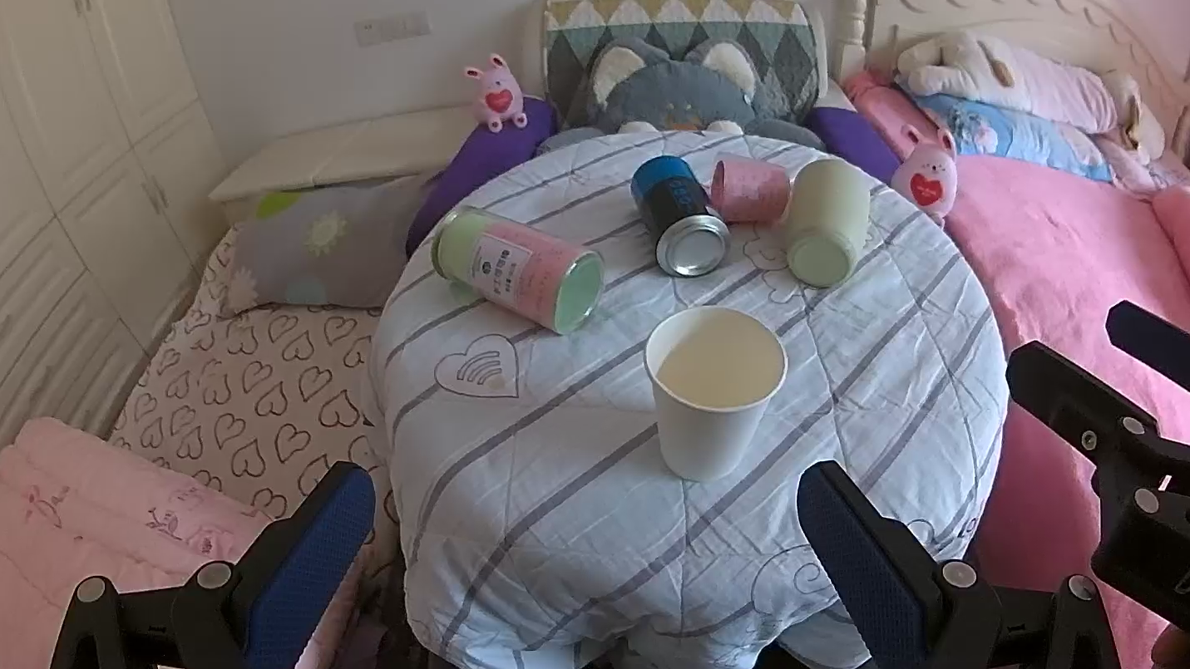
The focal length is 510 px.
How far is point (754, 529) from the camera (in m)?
0.262
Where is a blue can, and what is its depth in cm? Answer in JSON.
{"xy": [678, 217], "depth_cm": 39.3}
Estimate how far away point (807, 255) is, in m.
0.382
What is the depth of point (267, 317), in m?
1.095
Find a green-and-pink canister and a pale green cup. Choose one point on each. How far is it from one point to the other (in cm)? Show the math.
Green-and-pink canister: pixel (521, 269), depth ~ 36.2 cm
Pale green cup: pixel (823, 221), depth ~ 36.9 cm
Offset across the image ~ 23.7 cm
Depth offset = 36.9 - 36.2 = 0.7 cm
Straight-line distance = sqrt(offset across the image**2 + depth offset**2) = sqrt(23.7**2 + 0.7**2) = 23.7 cm
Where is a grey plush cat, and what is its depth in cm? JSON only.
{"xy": [678, 92], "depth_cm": 98.9}
